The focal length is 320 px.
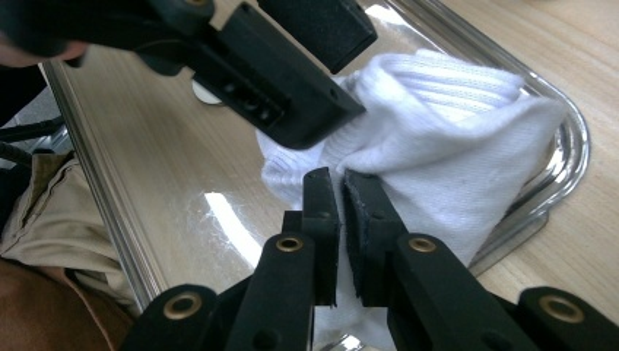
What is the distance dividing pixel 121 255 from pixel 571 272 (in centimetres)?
20.3

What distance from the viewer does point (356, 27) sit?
10.5cm

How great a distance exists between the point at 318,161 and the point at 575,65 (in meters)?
0.110

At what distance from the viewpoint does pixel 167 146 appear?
0.590ft

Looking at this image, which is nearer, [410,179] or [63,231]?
[410,179]

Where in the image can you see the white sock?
(451, 125)

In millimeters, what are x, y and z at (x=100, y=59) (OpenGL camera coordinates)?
(-144, 80, -218)

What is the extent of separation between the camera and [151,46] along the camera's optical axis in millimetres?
69

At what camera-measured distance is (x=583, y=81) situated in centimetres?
12.3

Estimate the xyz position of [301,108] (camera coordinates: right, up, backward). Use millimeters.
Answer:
(-2, 17, -82)

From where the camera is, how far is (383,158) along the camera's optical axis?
8.5cm

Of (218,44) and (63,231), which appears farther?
(63,231)

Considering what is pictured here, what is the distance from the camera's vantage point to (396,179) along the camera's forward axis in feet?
0.283

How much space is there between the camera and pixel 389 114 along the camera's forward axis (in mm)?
79

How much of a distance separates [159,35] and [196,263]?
11.8cm

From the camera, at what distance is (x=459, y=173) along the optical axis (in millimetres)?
80

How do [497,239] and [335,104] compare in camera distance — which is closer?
[335,104]

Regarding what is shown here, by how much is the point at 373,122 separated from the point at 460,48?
8.6 centimetres
